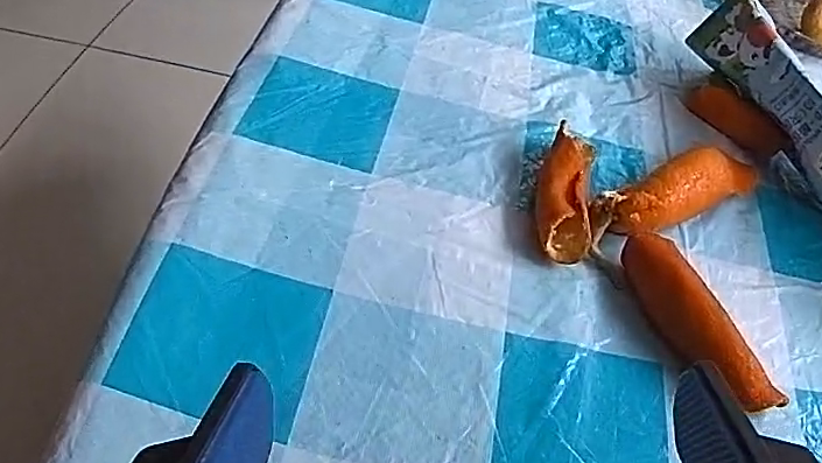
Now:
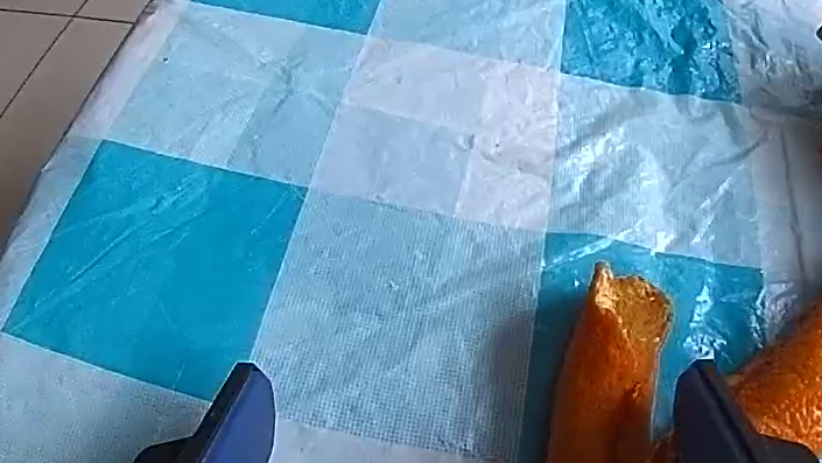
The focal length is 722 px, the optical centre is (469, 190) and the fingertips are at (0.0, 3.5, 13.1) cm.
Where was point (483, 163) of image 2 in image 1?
[491, 89]
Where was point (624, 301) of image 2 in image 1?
[572, 146]
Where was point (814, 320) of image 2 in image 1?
[669, 162]
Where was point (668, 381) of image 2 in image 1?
[592, 188]
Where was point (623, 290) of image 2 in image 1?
[570, 142]
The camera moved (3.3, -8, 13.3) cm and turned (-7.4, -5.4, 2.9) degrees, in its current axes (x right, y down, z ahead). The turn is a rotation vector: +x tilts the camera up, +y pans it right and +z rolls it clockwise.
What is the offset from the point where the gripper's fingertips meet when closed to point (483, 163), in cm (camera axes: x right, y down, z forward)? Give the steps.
Match in image 1: (491, 89)
Lens distortion: small
Corrected for the turn = (491, 89) rotated by (7.4, 5.4, -2.9) degrees = (553, -12)
Parallax in y = -12 - 163 = -175 px
Pixels from centre = -12 - 190 = -202 px
Depth = (focal length · move down - pixels from centre · move ahead) / parallax = (722 · (-8) - (-202) · 13.3) / (-175) = (-5776 - (-2686.6)) / (-175) = -3089.4 / (-175) = 17.7 cm
Right of the camera = (x - centre x) · depth / focal length = (483 - 469) · 17.7 / 722 = 0.3 cm
Down from the camera = (y - centre y) · depth / focal length = (163 - 190) · 17.7 / 722 = -0.7 cm
Offset = (right, down, depth) - fingertips = (0.3, -0.7, 17.7) - (0.0, 3.5, 13.1) = (0.3, -4.2, 4.6) cm
If I closed now, would that point be between the fingertips? no
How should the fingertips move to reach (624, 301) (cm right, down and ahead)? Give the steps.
Match in image 1: (572, 146)
Lens distortion: small
Corrected for the turn = (572, 146) rotated by (7.4, 5.4, -2.9) degrees = (640, 42)
Parallax in y = 42 - 301 = -259 px
Pixels from centre = 42 - 190 = -148 px
Depth = (focal length · move down - pixels from centre · move ahead) / parallax = (722 · (-8) - (-148) · 13.3) / (-259) = (-5776 - (-1968.4)) / (-259) = -3807.6 / (-259) = 14.7 cm
Right of the camera = (x - centre x) · depth / focal length = (624 - 469) · 14.7 / 722 = 3.2 cm
Down from the camera = (y - centre y) · depth / focal length = (301 - 190) · 14.7 / 722 = 2.3 cm
Offset = (right, down, depth) - fingertips = (3.2, 2.3, 14.7) - (0.0, 3.5, 13.1) = (3.2, -1.2, 1.6) cm
If I closed now, would that point be between the fingertips? no
